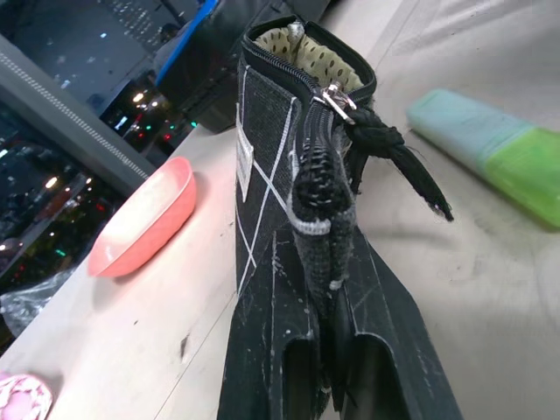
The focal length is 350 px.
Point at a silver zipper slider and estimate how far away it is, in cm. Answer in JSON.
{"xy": [333, 95], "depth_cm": 8.4}
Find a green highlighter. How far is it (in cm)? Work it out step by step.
Pixel: (514, 153)
Edges: (479, 174), (517, 119)
Apparent size = sqrt((517 - 479)**2 + (174 - 119)**2) = 67 px
Physical size ~ 2.5 cm
Distance from the camera = focal length * physical size / apparent size = 350 * 2.5 / 67 = 13.1 cm
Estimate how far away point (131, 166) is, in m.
0.728
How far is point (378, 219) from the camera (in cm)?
16.9
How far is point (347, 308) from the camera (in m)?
0.061
